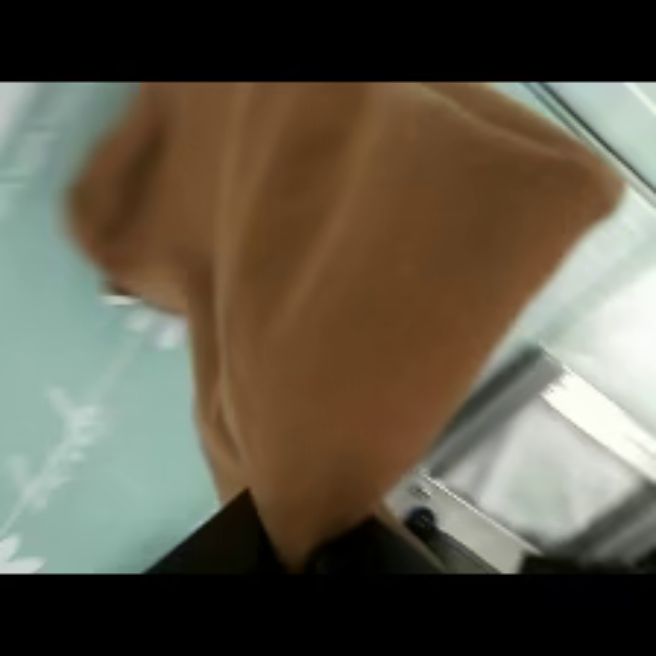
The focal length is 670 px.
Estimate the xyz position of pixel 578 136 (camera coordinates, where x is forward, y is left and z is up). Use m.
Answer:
(0.362, -0.158, 0.123)

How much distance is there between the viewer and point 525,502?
0.46 metres

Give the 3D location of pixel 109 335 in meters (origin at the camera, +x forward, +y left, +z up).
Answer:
(0.450, 0.117, 0.020)

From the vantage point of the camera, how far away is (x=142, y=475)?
488mm

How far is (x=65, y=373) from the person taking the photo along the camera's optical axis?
463 millimetres

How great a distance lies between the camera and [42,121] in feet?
1.32

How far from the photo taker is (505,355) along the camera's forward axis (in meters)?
0.42

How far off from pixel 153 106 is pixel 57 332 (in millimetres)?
169

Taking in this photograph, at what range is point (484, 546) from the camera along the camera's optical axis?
479 millimetres

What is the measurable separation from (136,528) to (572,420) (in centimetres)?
31.9

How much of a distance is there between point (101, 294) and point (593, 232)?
30.3cm

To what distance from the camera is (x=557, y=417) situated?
43.3cm

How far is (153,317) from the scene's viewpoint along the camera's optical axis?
441 mm

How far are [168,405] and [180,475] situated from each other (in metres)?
0.06

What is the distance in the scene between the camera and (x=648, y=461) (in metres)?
0.44

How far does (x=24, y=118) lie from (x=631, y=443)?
0.43 metres

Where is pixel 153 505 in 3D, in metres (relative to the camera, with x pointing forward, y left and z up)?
(0.498, 0.097, -0.104)

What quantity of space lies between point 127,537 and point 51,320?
0.579 feet
